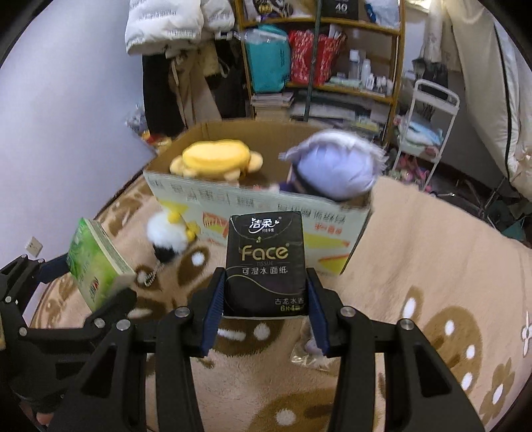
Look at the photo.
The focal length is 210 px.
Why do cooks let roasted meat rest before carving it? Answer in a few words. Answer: So it keeps its juices
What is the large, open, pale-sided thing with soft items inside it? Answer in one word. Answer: Box
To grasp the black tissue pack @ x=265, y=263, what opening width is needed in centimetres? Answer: Around 4.3 cm, I'd say.
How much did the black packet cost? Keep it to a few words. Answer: Can't tell from the photo
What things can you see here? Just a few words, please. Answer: Box, soft toys, black packet, patterned sheet, shelves, gripper
